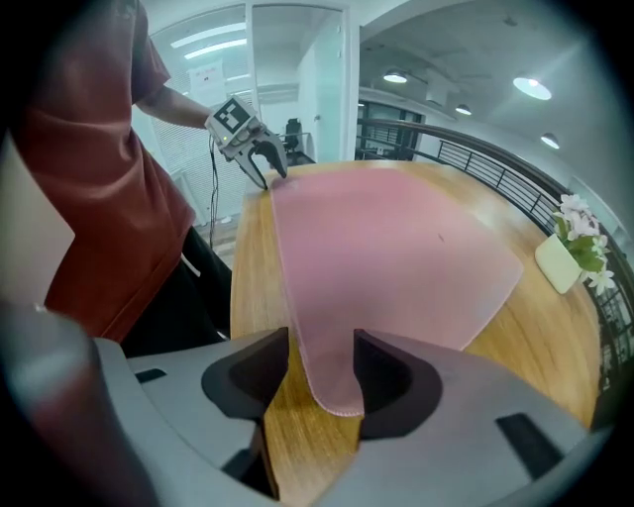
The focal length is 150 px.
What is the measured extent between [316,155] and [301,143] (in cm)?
130.0

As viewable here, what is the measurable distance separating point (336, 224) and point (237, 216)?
2177mm

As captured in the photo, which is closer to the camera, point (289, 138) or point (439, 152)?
point (289, 138)

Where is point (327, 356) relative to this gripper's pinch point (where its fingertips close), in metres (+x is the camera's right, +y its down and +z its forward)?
(0.011, 0.025, -0.002)

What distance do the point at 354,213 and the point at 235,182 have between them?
1.990 meters

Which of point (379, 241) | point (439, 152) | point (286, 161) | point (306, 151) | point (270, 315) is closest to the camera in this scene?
point (270, 315)

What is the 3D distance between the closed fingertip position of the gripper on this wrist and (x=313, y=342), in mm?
17

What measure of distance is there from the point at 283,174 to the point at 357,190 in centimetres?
17.0

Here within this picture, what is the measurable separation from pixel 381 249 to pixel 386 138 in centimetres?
689.7

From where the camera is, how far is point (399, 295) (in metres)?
0.138

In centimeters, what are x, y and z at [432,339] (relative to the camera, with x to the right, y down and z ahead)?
(9.8, 7.3, 10.6)

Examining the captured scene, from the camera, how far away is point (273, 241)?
0.636 feet

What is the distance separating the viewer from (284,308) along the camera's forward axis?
0.432 ft

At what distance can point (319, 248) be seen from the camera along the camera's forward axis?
18.4cm

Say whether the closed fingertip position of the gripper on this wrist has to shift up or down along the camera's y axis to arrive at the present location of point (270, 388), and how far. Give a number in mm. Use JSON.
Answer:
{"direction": "down", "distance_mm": 29}

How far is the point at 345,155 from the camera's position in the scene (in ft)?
5.700

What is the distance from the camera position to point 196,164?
1235 millimetres

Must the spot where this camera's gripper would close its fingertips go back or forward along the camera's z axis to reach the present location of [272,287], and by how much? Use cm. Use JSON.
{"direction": "forward", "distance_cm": 4.0}

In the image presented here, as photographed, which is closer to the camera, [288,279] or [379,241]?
[288,279]

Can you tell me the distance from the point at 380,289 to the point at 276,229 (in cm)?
16.0

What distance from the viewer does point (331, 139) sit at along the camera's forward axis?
1.813m

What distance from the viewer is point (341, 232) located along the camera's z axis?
20.3 cm

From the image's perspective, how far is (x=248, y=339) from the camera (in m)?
0.071

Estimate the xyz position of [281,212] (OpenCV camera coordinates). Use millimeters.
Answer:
(-67, -75, 242)

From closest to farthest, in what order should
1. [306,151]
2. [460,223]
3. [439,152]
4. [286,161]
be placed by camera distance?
[460,223], [286,161], [306,151], [439,152]

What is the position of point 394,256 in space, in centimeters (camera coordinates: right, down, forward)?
(8.8, 0.0, 17.2)

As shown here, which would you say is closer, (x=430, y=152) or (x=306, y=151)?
(x=306, y=151)
